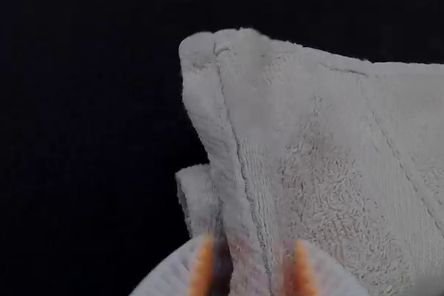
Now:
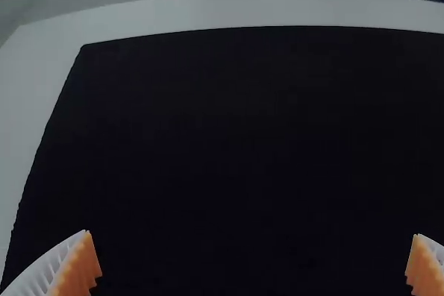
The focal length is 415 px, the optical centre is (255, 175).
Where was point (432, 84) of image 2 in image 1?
out of view
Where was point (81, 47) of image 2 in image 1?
out of view
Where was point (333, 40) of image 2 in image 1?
out of view
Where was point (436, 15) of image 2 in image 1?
out of view
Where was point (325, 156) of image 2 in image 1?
out of view
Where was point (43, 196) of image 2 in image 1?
out of view
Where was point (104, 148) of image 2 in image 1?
out of view
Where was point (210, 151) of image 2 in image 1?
out of view
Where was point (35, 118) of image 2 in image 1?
out of view
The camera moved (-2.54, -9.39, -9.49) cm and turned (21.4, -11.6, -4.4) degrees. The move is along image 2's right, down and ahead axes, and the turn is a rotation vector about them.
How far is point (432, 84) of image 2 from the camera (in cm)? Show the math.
Match in image 1: out of view, so can't triangulate
Estimated depth ≈ 54.8 cm
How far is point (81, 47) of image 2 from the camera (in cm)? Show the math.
Match in image 1: out of view, so can't triangulate
Estimated depth ≈ 62.8 cm
